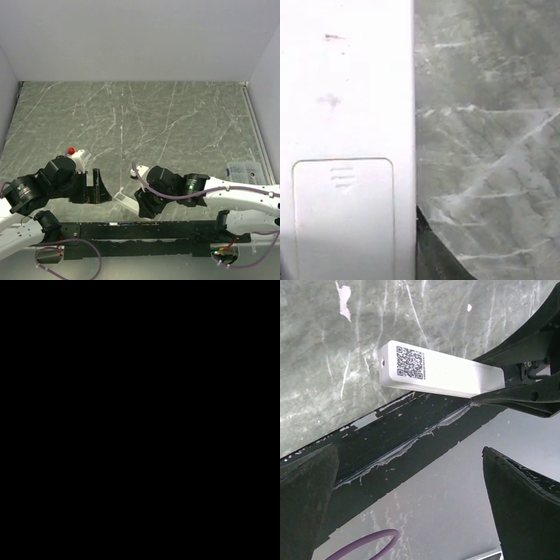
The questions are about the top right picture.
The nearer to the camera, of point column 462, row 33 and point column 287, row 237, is point column 287, row 237.
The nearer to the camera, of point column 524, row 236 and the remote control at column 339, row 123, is the remote control at column 339, row 123.
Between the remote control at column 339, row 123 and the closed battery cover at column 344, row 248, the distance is 1.2 inches.
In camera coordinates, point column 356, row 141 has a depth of 5.0 inches.
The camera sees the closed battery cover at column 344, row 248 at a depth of 5.1 inches.
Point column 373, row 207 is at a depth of 5.1 inches.
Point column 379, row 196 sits 5.1 inches from the camera.
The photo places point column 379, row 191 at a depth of 5.1 inches.
